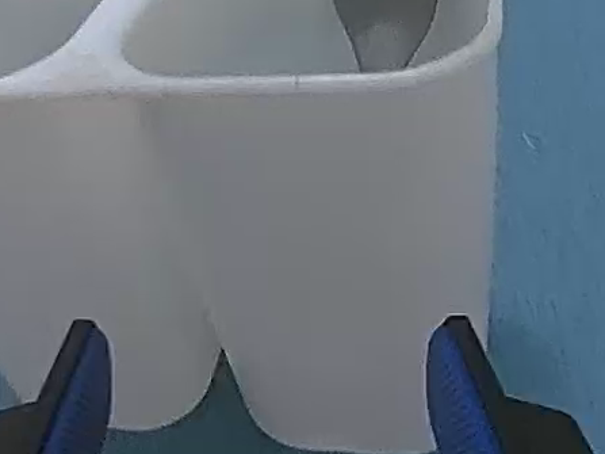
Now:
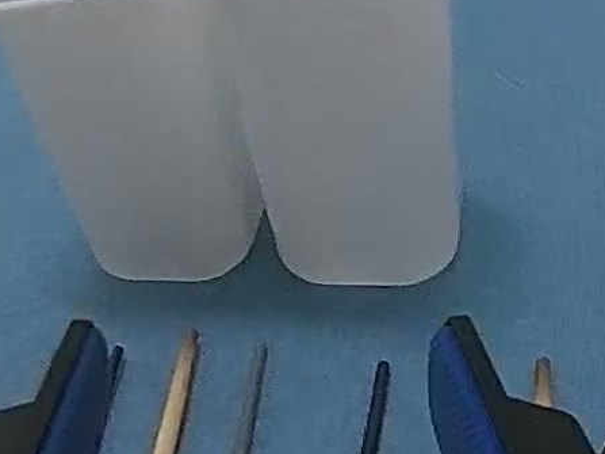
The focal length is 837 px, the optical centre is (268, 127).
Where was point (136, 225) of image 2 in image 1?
hidden
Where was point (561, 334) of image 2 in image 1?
out of view
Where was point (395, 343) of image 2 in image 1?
out of view
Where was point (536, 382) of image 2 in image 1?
out of view
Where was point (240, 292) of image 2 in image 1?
out of view
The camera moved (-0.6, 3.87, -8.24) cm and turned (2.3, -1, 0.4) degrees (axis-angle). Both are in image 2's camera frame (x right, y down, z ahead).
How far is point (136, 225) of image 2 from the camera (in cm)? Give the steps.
Match in image 1: hidden, so can't triangulate
Estimated depth ≈ 28.9 cm
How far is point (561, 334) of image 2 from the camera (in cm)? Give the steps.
Match in image 1: out of view, so can't triangulate
Estimated depth ≈ 24.8 cm
